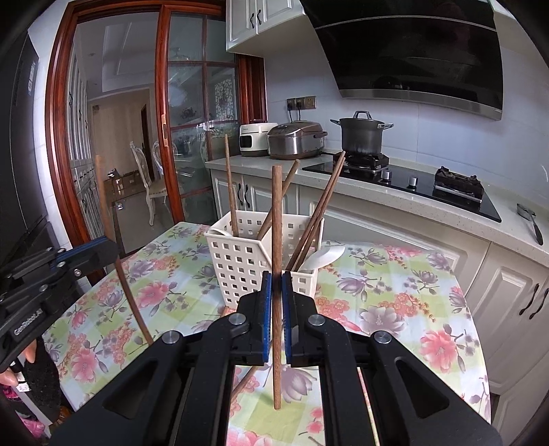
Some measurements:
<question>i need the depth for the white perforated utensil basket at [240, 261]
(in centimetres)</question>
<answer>About 27.9 cm from the camera.</answer>
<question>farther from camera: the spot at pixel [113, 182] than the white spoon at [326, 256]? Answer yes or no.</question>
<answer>yes</answer>
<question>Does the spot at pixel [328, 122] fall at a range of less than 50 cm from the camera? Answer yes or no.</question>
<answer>no</answer>
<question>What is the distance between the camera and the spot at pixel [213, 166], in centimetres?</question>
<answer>Approximately 126.4 cm.</answer>
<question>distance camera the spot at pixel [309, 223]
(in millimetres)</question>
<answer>It's about 299 mm away.</answer>
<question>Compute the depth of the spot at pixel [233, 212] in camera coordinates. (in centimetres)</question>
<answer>Approximately 33.3 cm.</answer>
